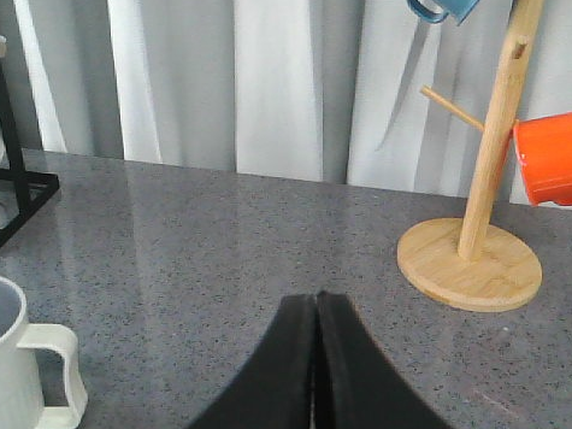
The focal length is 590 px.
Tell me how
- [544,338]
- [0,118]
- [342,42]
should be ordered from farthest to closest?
[342,42] → [0,118] → [544,338]

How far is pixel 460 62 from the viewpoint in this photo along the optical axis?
1.953 feet

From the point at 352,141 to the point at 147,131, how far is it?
0.776 feet

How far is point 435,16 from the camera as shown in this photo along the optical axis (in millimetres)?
472

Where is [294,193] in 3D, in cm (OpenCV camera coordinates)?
(0.9, -2.4, 66.1)

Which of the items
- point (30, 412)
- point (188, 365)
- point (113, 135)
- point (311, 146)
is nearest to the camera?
point (30, 412)

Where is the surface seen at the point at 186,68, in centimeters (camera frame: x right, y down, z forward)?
(-11.1, -16.3, 66.2)

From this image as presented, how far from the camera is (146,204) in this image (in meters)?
0.63

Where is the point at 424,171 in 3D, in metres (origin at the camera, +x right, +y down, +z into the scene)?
(0.156, -0.048, 0.662)

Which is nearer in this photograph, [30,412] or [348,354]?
[348,354]

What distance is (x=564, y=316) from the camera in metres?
0.50

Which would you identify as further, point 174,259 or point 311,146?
point 311,146

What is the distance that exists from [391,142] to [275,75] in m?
0.15

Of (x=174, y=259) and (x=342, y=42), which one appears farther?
(x=342, y=42)

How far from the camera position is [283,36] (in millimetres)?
601

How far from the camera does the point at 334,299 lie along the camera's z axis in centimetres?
11.5

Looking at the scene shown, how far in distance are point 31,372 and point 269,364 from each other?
322mm

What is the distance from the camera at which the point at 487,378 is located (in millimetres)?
440

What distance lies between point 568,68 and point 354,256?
0.909ft

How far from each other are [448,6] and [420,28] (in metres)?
0.14

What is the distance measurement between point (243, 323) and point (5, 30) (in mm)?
460

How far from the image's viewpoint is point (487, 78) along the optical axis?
23.47 inches

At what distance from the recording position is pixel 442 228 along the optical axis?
587 mm
